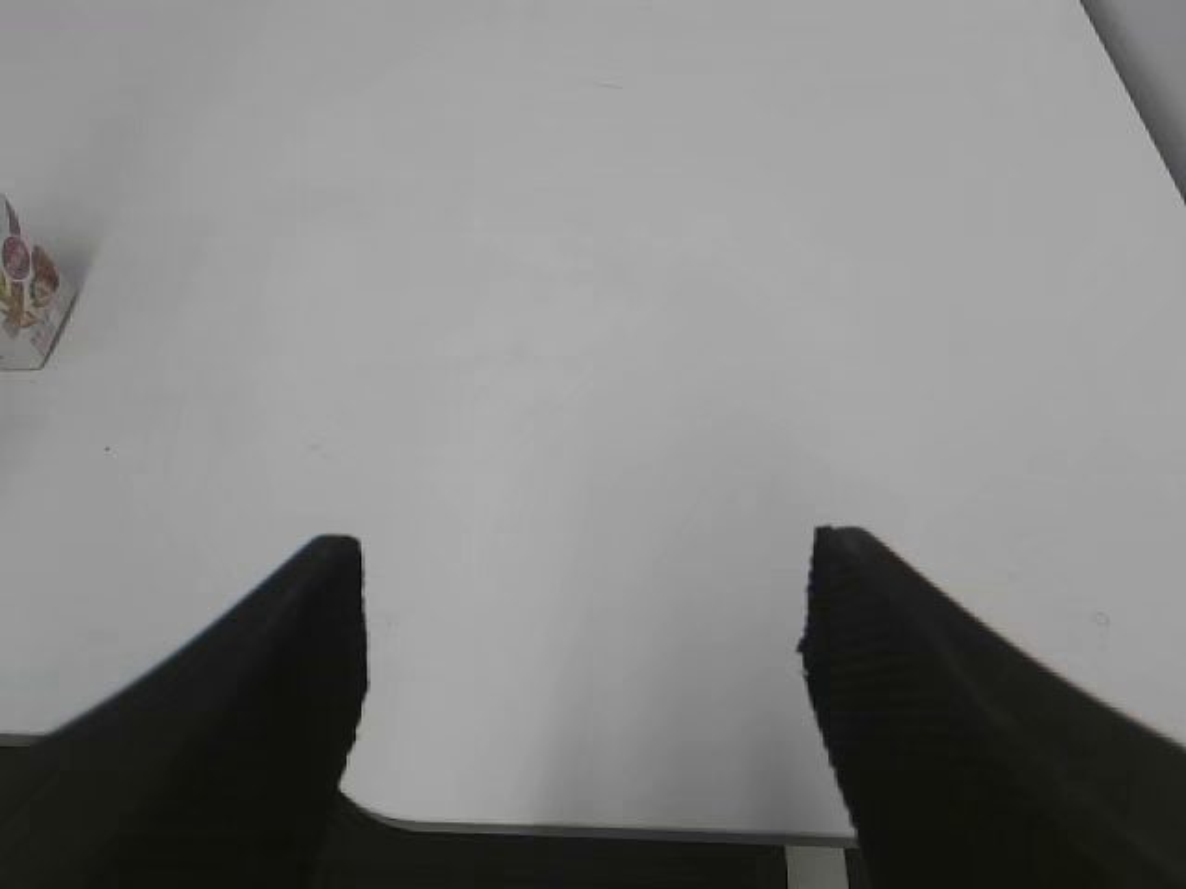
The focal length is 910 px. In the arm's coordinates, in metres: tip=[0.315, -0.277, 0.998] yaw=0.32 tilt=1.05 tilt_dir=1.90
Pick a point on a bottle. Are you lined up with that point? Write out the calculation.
Bottle: pixel (30, 302)
Going straight down, the gripper lands at: (594, 882)
Error right in the picture ≈ -0.245 m
Error up in the picture ≈ 0.231 m
Picture right, in the arm's axes = (cos(yaw), sin(yaw)) = (cos(0.32), sin(0.32)) = (0.949, 0.315)
Picture up, in the arm's axes = (-sin(yaw), cos(yaw)) = (-0.315, 0.949)
Move = error right * picture right + error up * picture up = -0.245 * (0.949, 0.315) + 0.231 * (-0.315, 0.949) = (-0.305, 0.142) m
New position = tip + move = (0.315, -0.277) + (-0.305, 0.142) = (0.010, -0.135) m
Distance to move = sqrt((-0.305)^2 + 0.142^2) = 0.336 m
Lined up (within 0.02 m)? 0.336 >= 0.02, so no
